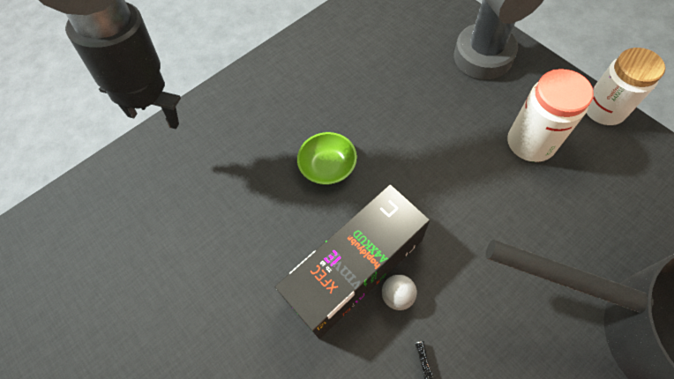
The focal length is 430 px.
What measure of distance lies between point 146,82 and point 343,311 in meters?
0.344

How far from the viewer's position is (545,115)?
0.534m

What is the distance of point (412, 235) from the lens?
19.86 inches

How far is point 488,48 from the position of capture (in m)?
0.655

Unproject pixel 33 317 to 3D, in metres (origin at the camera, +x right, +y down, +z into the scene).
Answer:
(-0.399, 0.169, 0.566)

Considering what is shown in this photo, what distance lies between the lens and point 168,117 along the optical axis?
536mm

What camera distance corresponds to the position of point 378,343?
52.7 centimetres

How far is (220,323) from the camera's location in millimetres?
548

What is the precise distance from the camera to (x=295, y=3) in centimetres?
183.5

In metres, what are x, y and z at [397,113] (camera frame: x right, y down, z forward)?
(0.094, -0.118, 0.675)

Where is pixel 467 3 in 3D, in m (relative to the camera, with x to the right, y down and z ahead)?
(0.230, -0.329, 0.769)

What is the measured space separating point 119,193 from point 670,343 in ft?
2.454

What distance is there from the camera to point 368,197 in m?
0.614

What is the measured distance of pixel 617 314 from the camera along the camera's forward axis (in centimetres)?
49.6

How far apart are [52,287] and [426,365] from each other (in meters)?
0.501
